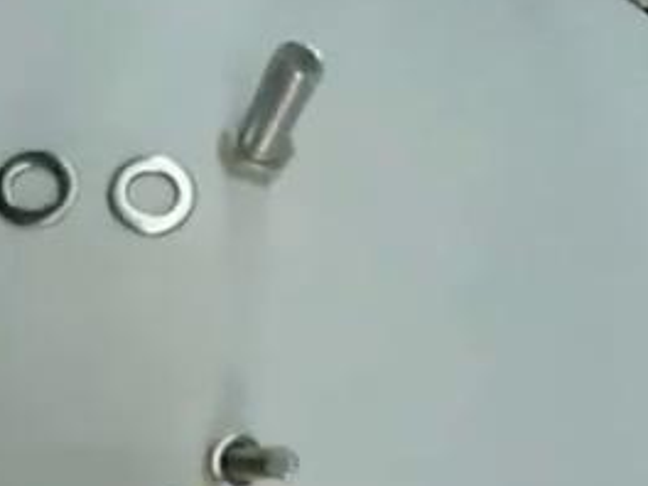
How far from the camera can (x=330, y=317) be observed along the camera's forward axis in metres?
0.22

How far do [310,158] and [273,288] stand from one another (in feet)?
0.22

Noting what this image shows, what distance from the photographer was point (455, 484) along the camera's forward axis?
0.21 m

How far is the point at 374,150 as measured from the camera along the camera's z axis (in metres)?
0.26

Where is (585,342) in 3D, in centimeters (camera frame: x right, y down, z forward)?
(15.9, 5.1, 27.8)

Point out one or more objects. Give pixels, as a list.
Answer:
- small bolt (254,460)

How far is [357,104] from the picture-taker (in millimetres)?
271

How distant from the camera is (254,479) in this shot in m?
0.17

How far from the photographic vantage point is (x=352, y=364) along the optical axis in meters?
0.21

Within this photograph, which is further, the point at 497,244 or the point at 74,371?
the point at 497,244

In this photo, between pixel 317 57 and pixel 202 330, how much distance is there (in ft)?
0.36

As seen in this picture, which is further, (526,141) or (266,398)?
(526,141)

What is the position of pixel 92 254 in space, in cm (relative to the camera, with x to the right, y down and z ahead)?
(-8.9, 0.3, 18.8)

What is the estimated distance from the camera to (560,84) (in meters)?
0.37

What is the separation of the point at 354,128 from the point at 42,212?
0.16 m

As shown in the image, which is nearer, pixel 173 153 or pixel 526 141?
pixel 173 153

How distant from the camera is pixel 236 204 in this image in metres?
0.22

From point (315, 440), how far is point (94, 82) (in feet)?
0.61
